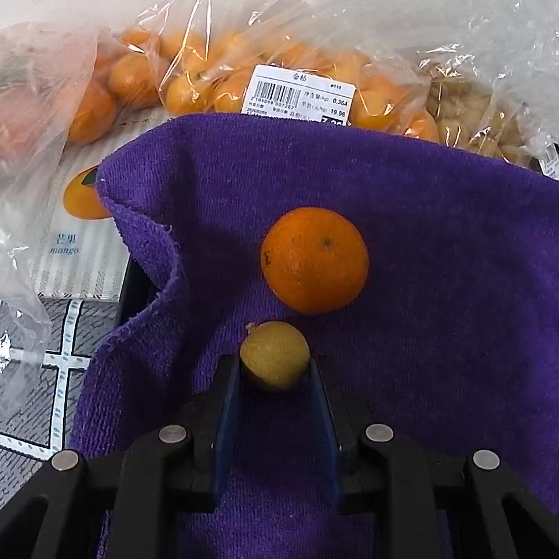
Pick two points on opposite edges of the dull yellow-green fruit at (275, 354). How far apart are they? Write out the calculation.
True size ≈ 2.2 cm
Edges: (260, 385), (290, 325)
Size in the image = √((290 − 260)² + (385 − 325)²) = 67 px
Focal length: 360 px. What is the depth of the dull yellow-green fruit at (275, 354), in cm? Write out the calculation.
Depth = focal length × true size ÷ size in the image = 360 × 2.2 ÷ 67 = 11.8 cm
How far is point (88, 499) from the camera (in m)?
0.060
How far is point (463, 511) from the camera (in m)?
0.058
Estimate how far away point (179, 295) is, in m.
0.108
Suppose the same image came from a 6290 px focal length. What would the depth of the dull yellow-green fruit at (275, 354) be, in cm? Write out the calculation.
Depth = focal length × true size ÷ size in the image = 6290 × 2.2 ÷ 67 = 206.5 cm
